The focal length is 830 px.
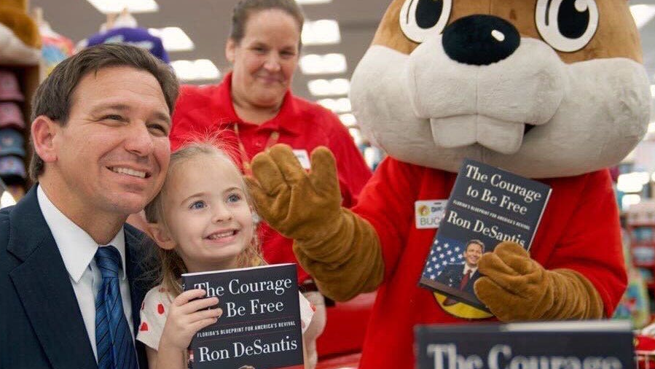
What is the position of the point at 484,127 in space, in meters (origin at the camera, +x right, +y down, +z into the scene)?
(0.32, -0.12, 1.77)

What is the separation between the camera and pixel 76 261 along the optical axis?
1.51m

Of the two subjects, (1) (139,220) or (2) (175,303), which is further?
(1) (139,220)

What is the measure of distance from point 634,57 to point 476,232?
1.85ft

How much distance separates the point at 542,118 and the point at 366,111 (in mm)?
384

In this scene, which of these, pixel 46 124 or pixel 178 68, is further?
pixel 178 68

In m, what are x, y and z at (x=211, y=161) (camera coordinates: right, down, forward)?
(-0.23, -0.05, 1.64)

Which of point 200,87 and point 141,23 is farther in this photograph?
point 141,23

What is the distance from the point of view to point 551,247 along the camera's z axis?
1885mm

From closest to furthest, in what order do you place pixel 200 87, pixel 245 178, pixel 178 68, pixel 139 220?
pixel 245 178, pixel 139 220, pixel 200 87, pixel 178 68

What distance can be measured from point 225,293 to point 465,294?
0.58 m

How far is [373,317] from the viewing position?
1.99m

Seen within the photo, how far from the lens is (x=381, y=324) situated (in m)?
1.95

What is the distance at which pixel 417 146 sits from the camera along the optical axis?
74.6 inches

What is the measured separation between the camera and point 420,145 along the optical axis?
1890 mm

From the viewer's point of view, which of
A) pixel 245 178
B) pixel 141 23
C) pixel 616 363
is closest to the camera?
pixel 616 363

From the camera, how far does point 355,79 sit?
1971 millimetres

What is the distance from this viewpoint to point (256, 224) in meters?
1.86

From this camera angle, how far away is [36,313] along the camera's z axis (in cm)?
139

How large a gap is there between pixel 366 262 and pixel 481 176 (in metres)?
0.33

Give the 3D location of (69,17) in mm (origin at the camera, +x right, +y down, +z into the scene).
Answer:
(-3343, -2172, 10622)

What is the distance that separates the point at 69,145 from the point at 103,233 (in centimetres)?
18

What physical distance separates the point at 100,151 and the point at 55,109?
138mm
